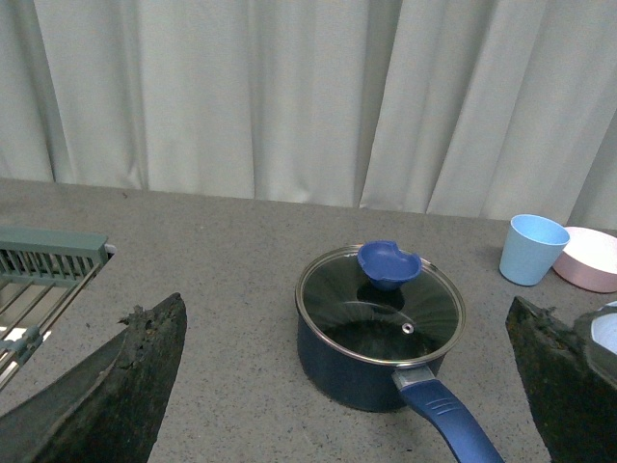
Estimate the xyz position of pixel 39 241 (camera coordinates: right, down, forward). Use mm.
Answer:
(-410, 6, 582)

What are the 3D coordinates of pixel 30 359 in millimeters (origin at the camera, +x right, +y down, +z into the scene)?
(-300, 132, 412)

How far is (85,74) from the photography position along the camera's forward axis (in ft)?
2.006

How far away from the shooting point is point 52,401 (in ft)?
0.207

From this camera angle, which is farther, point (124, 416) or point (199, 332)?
point (199, 332)

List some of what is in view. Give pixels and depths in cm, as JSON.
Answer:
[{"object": "grey-green rack", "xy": [43, 265], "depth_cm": 60.9}, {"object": "pot", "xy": [366, 370], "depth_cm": 33.0}]

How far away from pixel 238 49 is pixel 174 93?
0.432 ft

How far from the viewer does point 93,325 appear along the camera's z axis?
45.2cm

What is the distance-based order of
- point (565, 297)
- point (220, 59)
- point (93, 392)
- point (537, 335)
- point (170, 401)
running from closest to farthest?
point (93, 392), point (537, 335), point (170, 401), point (565, 297), point (220, 59)

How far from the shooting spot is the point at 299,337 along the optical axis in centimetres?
39.1

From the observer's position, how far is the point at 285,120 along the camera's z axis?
2.108 ft

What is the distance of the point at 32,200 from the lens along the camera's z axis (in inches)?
26.95

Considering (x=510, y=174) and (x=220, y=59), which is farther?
(x=510, y=174)

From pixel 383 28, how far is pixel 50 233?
1.953 feet

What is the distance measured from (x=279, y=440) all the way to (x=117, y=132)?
58.4 centimetres

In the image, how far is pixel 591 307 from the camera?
0.530 meters

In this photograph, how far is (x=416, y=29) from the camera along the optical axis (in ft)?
1.758

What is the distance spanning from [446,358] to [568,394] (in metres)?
0.391
